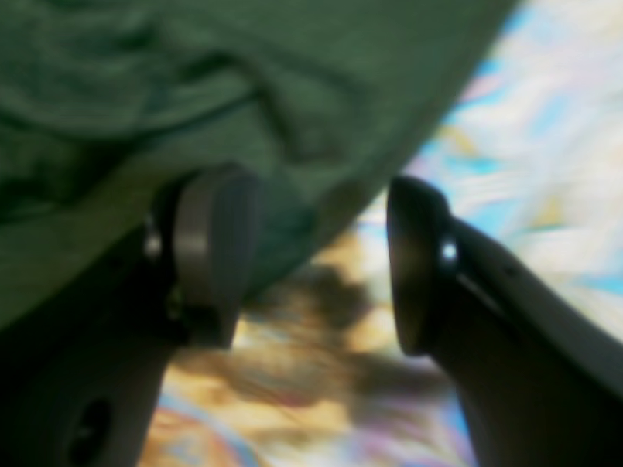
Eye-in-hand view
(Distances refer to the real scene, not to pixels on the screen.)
> Please estimate how far the spot at <371, 177> lies from the spot at <403, 400>.
Roughly 83 millimetres.
> Is the spot at <371, 177> less than 99 millimetres out from the lens?
No.
> In this photo, does the spot at <55, 213> lie less than 300 millimetres from the point the shot was taken from?
Yes.
> What's farther from the viewpoint: the spot at <235, 36> or the spot at <403, 400>?
The spot at <403, 400>.
